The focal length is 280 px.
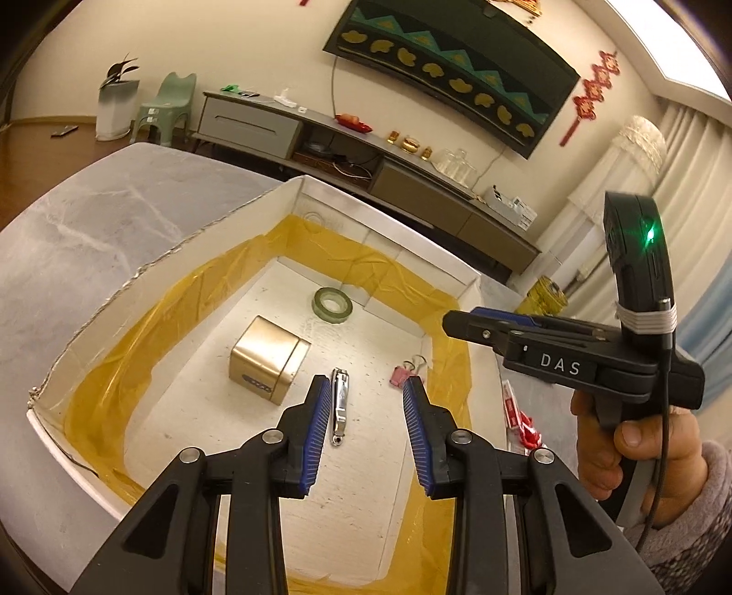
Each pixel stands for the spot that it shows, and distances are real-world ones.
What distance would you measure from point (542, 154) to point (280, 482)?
7.197 feet

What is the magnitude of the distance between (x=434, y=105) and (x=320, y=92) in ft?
2.325

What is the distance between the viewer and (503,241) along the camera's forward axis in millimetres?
1576

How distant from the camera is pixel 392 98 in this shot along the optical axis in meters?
1.344

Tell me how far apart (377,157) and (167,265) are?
165.9 cm

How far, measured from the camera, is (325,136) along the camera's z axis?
5.004 ft

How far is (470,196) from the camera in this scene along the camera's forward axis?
142.3 cm

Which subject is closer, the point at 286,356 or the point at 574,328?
the point at 574,328

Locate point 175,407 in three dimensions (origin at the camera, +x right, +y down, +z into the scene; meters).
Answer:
(-0.153, 0.078, 0.179)

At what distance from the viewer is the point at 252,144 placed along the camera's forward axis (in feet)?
4.185

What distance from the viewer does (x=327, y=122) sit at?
1269mm

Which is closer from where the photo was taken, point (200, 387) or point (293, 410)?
point (293, 410)

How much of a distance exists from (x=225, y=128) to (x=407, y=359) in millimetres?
1621

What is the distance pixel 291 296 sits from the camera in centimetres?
31.7

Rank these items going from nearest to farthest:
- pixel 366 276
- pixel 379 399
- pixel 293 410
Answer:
pixel 293 410, pixel 379 399, pixel 366 276

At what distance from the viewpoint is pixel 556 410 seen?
15.86 inches

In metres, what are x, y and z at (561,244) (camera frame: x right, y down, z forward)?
(1.318, -0.445, 1.524)

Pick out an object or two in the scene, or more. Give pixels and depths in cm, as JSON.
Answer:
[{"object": "nail clipper", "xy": [339, 408], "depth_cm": 24.1}]
